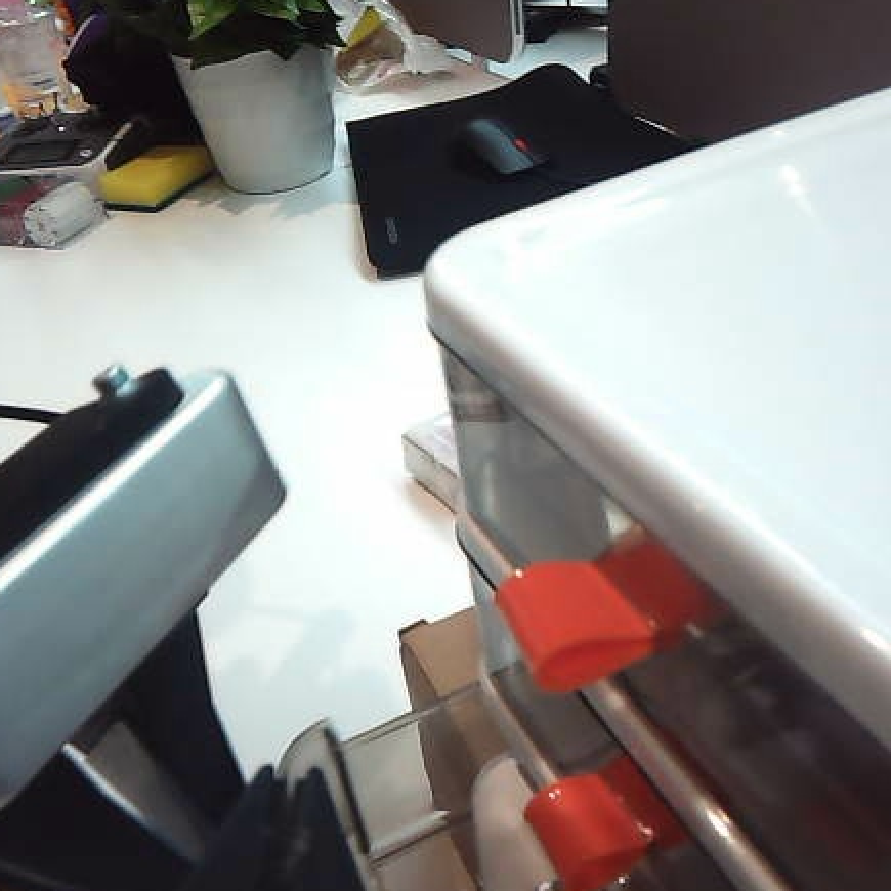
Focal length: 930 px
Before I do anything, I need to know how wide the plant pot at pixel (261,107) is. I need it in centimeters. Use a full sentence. The width of the plant pot at pixel (261,107) is 13.0 centimeters.
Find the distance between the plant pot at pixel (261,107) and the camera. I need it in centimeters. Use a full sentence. Looking through the camera, the plant pot at pixel (261,107) is about 88.7 centimeters away.
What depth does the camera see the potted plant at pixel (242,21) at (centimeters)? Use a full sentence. Looking through the camera, the potted plant at pixel (242,21) is about 82.4 centimeters away.
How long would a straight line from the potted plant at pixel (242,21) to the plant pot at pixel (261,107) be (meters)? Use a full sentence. Taking depth into account, the potted plant at pixel (242,21) and the plant pot at pixel (261,107) are 0.083 meters apart.
